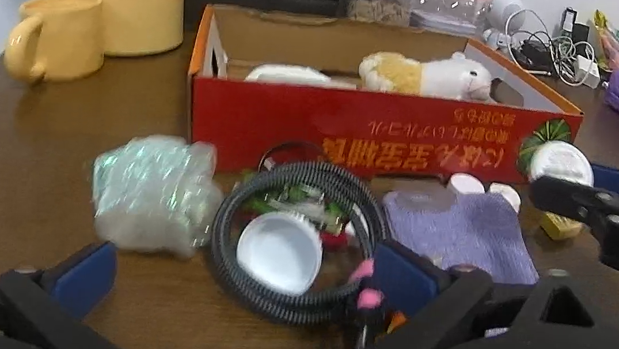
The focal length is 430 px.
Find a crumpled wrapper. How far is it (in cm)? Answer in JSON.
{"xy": [151, 200], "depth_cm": 19.9}
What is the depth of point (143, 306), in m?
0.19
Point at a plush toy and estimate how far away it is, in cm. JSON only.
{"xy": [427, 76], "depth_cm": 35.2}
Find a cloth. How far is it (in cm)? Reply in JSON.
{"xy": [462, 232], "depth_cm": 24.4}
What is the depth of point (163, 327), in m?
0.18
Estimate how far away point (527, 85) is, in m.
0.37
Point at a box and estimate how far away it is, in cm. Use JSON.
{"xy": [364, 128], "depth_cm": 28.1}
